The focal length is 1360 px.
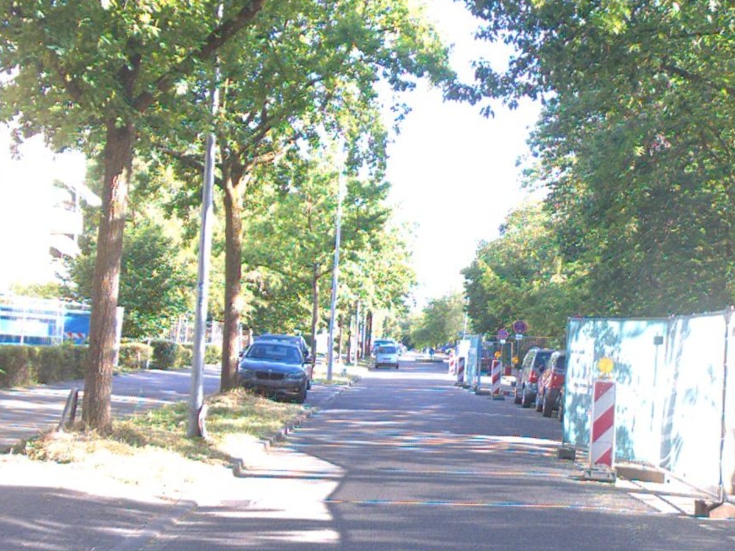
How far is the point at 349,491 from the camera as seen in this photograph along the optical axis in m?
14.6

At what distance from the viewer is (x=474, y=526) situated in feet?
38.3

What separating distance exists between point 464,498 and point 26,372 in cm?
1947

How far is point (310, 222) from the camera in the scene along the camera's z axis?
2236 inches

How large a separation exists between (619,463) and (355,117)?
13515 millimetres

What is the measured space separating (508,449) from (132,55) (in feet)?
26.6

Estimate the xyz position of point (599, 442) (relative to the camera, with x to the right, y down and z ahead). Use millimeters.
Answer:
(2879, 1975, 16636)

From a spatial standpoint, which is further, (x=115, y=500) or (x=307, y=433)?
(x=307, y=433)

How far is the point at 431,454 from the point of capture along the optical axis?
19.6m

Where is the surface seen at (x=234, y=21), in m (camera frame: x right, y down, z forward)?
(-1.52, -2.79, 16.09)

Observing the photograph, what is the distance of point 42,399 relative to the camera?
2739 cm

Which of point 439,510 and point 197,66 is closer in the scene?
point 439,510

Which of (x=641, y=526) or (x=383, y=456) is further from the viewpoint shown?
(x=383, y=456)

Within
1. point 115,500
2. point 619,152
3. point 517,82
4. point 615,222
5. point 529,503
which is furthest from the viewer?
point 615,222

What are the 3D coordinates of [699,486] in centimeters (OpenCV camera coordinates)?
(362, 219, 1455)

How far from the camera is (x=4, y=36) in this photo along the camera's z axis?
16.5 m

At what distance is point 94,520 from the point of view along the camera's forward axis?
37.1 feet

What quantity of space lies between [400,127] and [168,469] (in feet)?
43.8

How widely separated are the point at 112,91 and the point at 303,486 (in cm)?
481

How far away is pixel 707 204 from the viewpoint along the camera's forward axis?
1455 inches

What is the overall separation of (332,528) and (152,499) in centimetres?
226

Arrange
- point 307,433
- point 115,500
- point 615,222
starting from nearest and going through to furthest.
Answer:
1. point 115,500
2. point 307,433
3. point 615,222

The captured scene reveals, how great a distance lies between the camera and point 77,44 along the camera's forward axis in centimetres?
1509
